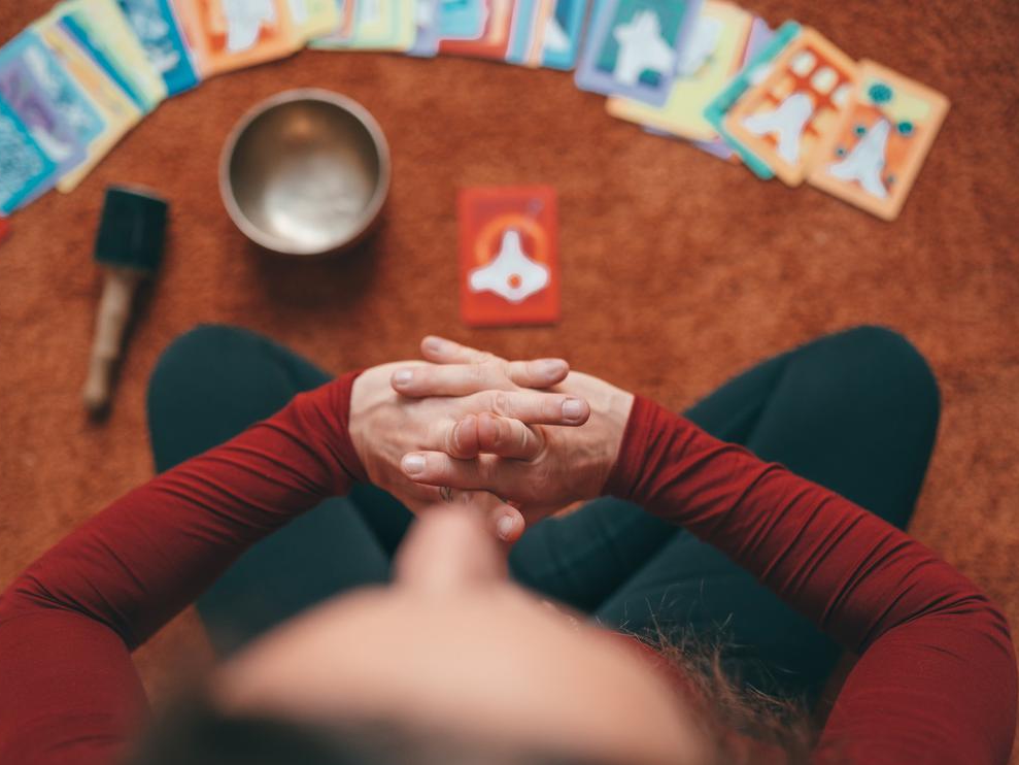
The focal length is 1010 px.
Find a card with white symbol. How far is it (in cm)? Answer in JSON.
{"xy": [881, 141], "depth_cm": 89.6}
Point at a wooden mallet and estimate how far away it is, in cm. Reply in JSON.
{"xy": [123, 273], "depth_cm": 85.7}
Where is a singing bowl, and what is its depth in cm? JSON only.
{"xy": [305, 171], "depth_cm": 88.8}
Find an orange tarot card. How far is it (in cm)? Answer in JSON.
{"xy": [795, 105], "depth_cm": 89.5}
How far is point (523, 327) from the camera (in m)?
0.885
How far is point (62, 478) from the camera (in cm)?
86.8
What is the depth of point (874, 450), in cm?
68.2
